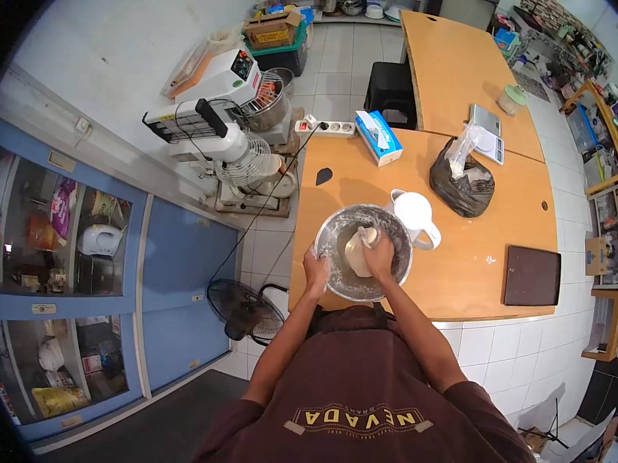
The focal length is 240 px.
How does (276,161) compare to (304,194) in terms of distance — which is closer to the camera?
(304,194)

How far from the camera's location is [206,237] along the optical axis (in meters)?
1.208

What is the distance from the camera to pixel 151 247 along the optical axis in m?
0.781

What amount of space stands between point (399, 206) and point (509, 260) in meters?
0.567

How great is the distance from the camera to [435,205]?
2.528 feet

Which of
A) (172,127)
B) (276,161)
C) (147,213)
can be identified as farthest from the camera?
(276,161)

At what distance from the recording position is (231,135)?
1.005 metres

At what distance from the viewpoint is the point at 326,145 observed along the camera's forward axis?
0.863m

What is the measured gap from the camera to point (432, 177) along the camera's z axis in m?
0.758

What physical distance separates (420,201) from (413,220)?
0.059 m

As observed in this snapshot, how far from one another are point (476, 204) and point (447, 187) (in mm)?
129

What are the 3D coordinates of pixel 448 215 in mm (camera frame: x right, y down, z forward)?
(501, -63, 750)

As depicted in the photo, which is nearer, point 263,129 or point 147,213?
point 147,213

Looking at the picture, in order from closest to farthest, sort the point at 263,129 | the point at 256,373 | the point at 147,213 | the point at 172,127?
the point at 256,373
the point at 147,213
the point at 172,127
the point at 263,129

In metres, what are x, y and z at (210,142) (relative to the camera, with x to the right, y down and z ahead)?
(-0.467, -0.418, 0.992)

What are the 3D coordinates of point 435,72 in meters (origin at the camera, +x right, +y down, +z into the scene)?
(0.596, -0.796, 0.853)

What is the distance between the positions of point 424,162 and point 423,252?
34.4cm

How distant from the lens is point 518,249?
2.145 ft

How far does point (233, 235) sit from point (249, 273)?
0.283m

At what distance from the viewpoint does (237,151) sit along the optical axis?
1.061 m

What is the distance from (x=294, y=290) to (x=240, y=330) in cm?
63.9

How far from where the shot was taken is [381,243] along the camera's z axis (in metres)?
0.544

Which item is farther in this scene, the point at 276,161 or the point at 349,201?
the point at 276,161
